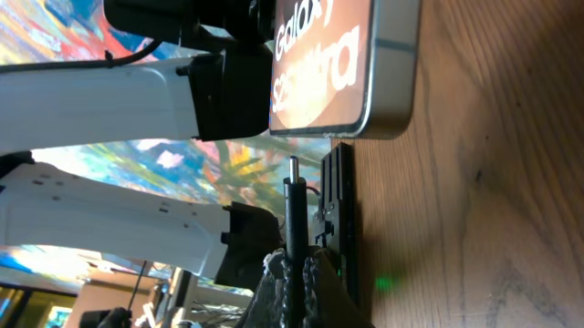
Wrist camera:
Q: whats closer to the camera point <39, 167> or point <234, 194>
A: Point <39, 167>
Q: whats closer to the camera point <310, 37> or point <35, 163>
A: Point <310, 37>
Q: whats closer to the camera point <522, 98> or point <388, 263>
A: Point <522, 98>
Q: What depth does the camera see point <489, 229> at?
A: 235 millimetres
